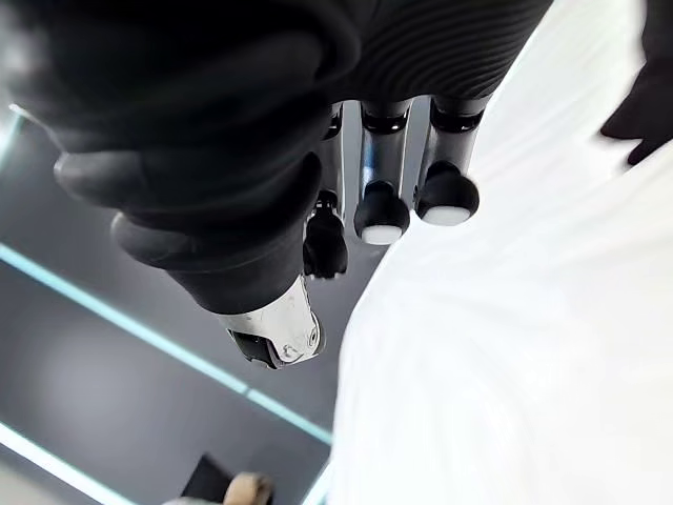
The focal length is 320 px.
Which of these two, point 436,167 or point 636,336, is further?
point 636,336

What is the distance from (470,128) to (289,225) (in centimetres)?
7.7

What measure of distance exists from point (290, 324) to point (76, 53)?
0.322 ft

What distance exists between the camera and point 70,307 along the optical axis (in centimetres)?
119.9

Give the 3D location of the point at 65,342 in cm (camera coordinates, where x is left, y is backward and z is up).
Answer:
(100.0, -120.6, -29.6)

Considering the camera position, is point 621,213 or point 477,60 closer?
point 477,60

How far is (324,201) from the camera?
131 millimetres

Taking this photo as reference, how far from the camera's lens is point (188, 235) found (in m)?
0.068

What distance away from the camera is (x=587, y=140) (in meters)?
0.298

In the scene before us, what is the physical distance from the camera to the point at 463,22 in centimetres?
6.6

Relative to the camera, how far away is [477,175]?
0.570 metres

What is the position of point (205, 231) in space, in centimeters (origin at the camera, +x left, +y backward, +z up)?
(2.6, -6.7, 0.7)

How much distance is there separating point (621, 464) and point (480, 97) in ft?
0.530

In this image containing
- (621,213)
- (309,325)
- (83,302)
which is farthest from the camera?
(83,302)

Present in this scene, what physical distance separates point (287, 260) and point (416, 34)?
59 millimetres

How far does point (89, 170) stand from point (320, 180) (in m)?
0.046

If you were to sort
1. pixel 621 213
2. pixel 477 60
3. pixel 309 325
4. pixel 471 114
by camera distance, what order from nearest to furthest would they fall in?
pixel 477 60 → pixel 471 114 → pixel 309 325 → pixel 621 213

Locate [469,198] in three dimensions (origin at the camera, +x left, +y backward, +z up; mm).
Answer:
(-50, -112, 23)

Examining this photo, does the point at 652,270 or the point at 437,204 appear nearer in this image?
the point at 437,204

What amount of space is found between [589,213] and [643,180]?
4.0 centimetres

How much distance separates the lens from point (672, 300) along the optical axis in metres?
0.150

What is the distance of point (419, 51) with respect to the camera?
2.72 inches

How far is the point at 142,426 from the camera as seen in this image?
3.990 feet
